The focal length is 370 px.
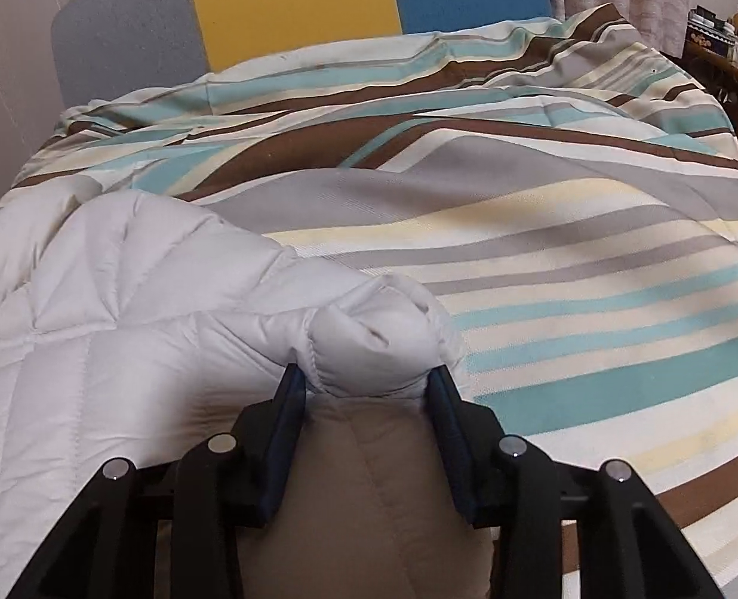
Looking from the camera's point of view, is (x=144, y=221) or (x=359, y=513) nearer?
(x=359, y=513)

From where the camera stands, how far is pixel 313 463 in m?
0.097

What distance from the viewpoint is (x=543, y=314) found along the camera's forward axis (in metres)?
0.131

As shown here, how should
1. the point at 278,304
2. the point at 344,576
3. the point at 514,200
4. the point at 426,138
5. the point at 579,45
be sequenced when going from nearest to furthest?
the point at 344,576
the point at 278,304
the point at 514,200
the point at 426,138
the point at 579,45

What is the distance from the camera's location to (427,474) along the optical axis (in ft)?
0.310

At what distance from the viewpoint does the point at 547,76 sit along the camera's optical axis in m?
0.482

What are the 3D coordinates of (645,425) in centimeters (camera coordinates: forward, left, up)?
(9.7, -9.8, -4.6)

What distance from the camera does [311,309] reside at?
113 mm

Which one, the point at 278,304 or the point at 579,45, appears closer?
the point at 278,304

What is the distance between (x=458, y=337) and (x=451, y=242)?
0.163 ft

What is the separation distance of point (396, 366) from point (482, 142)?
121 millimetres

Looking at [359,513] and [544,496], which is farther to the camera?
[359,513]

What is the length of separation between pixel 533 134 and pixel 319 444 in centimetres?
18.3

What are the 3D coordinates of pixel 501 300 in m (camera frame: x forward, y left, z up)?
(0.138, -0.052, -0.001)

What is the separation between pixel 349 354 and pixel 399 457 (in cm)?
3.4

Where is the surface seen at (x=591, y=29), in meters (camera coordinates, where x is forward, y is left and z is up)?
(0.438, -0.413, 0.490)

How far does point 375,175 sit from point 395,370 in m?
0.108

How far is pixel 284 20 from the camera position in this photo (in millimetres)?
526

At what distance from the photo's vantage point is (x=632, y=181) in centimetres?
15.1

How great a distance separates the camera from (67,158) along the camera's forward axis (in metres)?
0.425

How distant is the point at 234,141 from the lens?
0.264 meters

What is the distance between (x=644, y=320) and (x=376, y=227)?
128mm

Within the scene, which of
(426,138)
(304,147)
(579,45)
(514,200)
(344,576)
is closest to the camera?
(344,576)
